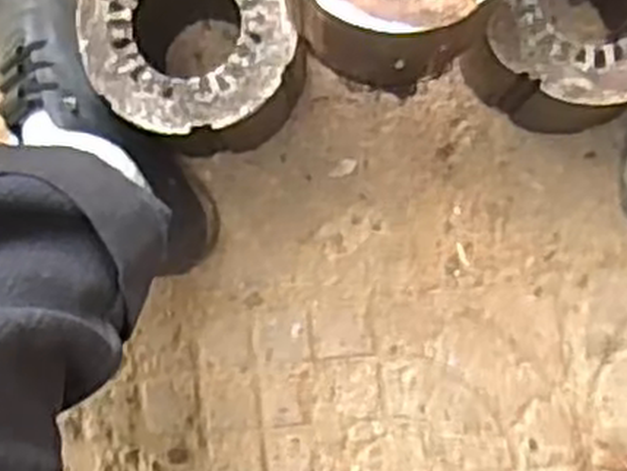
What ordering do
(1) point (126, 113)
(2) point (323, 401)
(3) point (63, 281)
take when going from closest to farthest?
(3) point (63, 281) < (1) point (126, 113) < (2) point (323, 401)

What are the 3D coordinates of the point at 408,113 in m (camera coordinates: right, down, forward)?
(0.066, -0.085, 0.689)

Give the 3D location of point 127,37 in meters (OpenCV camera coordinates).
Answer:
(-0.113, -0.120, 0.584)

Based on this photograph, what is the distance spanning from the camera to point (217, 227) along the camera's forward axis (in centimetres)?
68.5

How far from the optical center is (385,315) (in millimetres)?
681

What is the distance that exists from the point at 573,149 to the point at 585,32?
0.08 metres

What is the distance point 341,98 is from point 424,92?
58 mm

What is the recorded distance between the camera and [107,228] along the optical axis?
1.694ft

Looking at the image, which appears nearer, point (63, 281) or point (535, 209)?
point (63, 281)

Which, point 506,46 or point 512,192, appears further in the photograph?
point 512,192

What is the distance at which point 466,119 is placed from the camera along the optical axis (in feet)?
2.26

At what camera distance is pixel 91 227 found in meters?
0.51

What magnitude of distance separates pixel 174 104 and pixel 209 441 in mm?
244

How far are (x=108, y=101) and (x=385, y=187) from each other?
21.0 centimetres

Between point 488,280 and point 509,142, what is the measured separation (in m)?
0.10

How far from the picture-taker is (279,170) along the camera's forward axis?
27.11 inches

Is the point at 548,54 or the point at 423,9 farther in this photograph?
the point at 548,54

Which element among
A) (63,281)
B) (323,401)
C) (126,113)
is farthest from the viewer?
(323,401)

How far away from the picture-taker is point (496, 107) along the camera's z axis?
0.68 metres

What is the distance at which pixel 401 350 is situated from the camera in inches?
26.72

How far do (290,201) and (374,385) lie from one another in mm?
138

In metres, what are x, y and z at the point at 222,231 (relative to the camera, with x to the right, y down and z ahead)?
(-0.064, -0.003, 0.686)

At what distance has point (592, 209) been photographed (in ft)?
2.24
